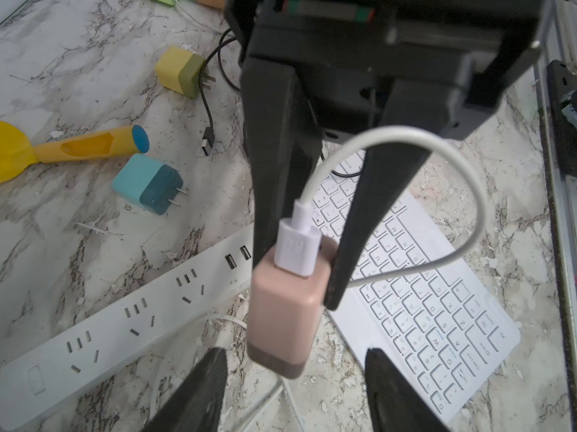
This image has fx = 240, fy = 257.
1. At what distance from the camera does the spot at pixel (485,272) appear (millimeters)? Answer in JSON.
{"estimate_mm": 250}
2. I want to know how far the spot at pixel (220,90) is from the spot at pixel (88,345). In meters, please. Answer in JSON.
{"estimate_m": 0.274}
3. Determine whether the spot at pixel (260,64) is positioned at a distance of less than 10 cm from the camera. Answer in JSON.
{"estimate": true}
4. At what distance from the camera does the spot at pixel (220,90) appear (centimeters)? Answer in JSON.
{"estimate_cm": 30.5}
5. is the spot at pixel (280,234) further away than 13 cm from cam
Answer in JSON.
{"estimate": false}
